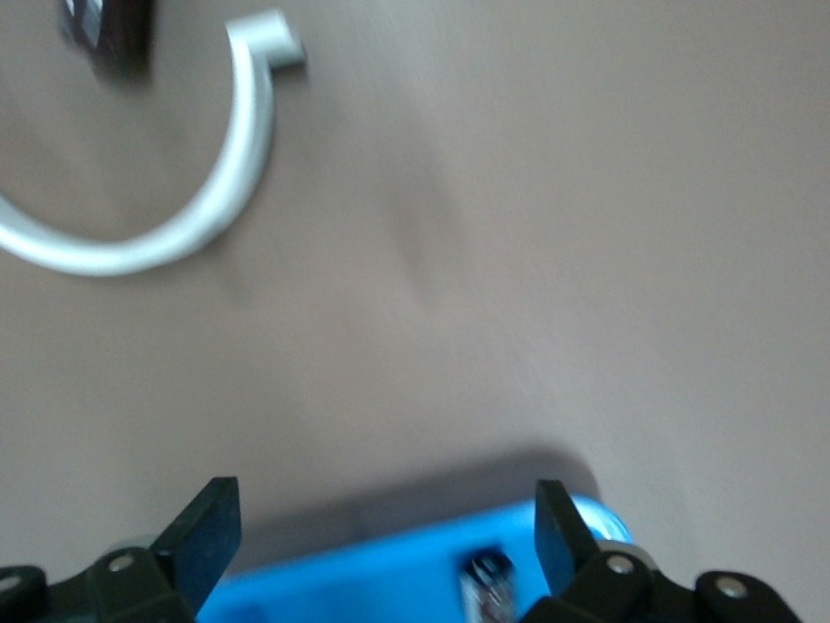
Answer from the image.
how far forward along the approach axis is the tray at x=388, y=576 relative to the finger tips
A rough figure will do. 12cm along the approach axis.
Up or down, going by the wrist camera, to point the end effector at the tray at x=388, y=576? Looks like down.
